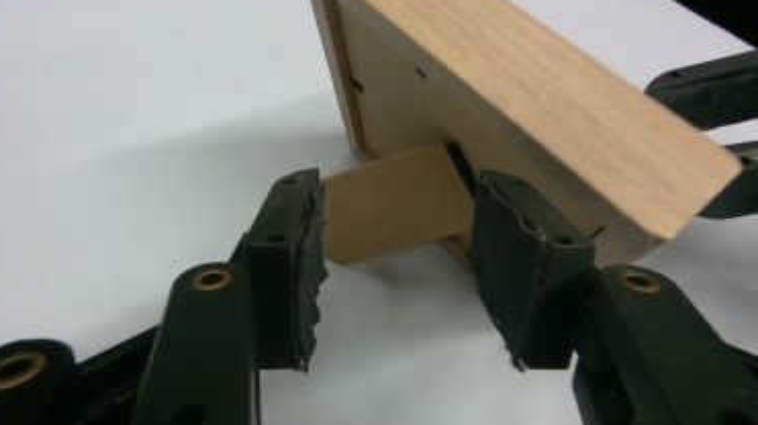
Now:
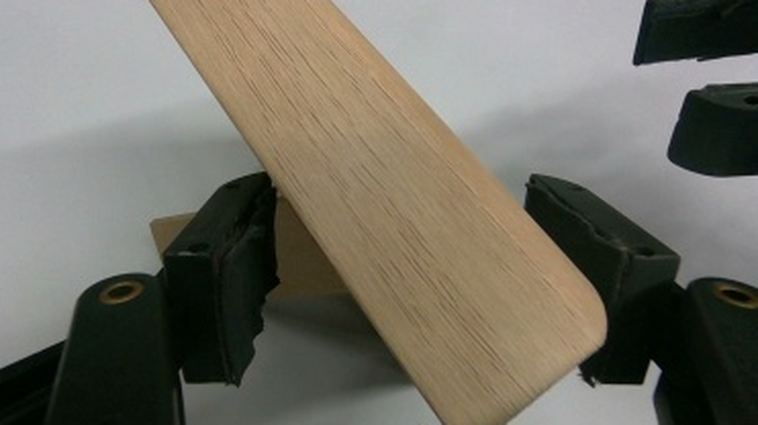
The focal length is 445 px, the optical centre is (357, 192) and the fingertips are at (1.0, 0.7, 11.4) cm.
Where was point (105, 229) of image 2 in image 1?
[212, 217]
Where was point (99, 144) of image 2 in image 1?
[200, 145]
